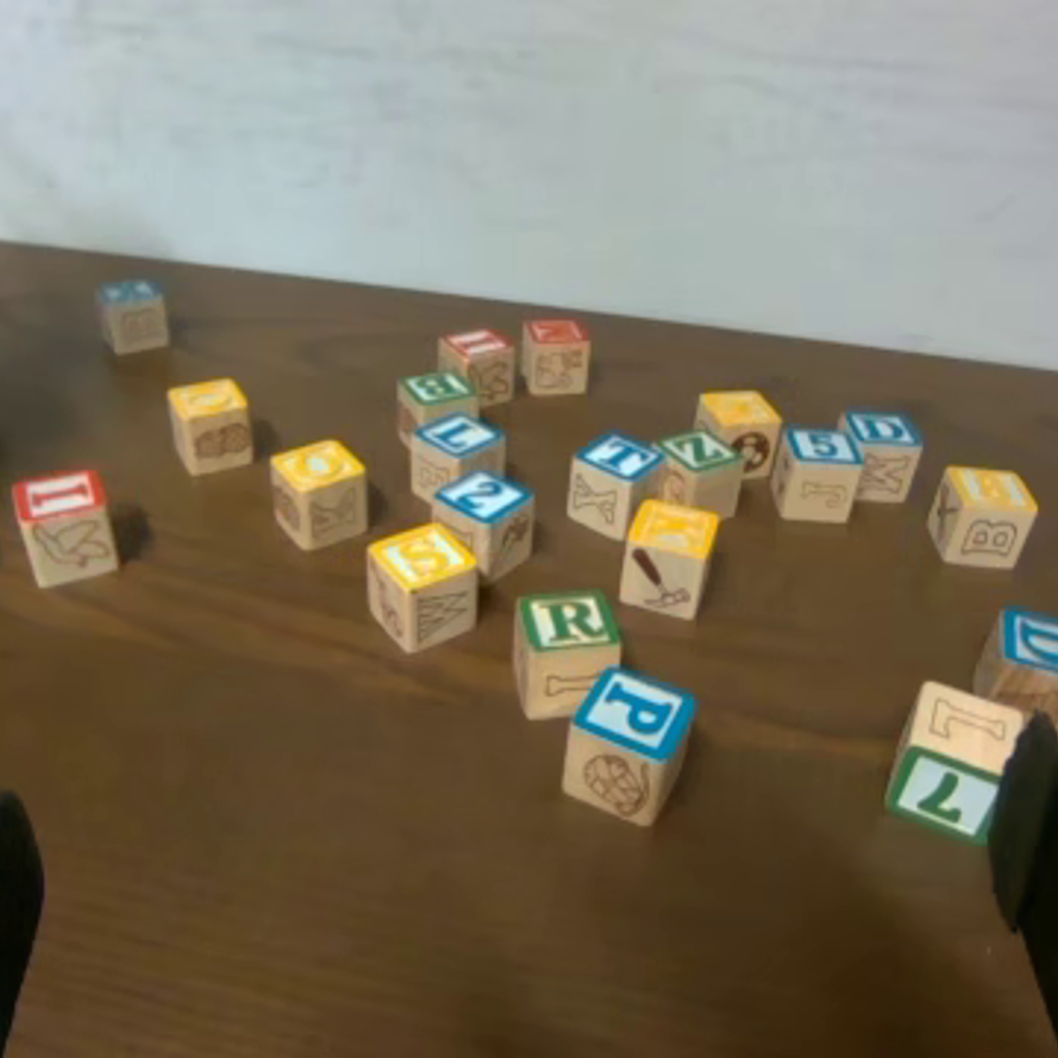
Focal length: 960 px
How much jaw opening does the cube seen at column 630, row 721 require, in metres? Number only.
0.033
Guess how far the cube seen at column 630, row 721 is from the lens. (in metres) Number only.
0.278
